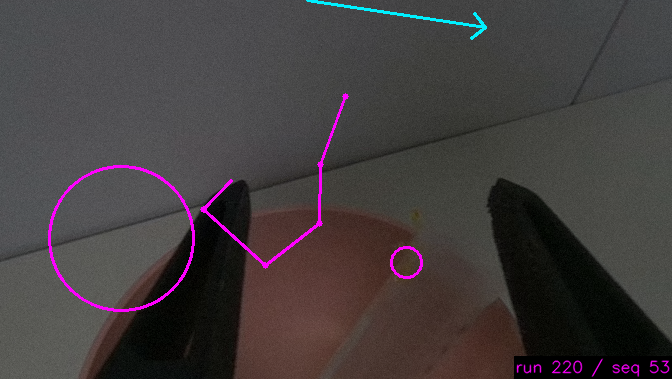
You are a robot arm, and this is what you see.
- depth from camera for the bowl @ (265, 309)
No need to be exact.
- 23 cm
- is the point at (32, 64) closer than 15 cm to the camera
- no
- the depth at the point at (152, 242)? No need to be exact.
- 28 cm
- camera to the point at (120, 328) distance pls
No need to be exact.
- 18 cm
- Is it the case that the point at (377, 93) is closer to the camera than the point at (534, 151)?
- yes
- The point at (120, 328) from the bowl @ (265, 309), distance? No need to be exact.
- 6 cm
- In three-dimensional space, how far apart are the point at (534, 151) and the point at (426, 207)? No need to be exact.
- 8 cm
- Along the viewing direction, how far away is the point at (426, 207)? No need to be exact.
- 30 cm
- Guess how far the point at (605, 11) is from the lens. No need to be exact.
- 28 cm
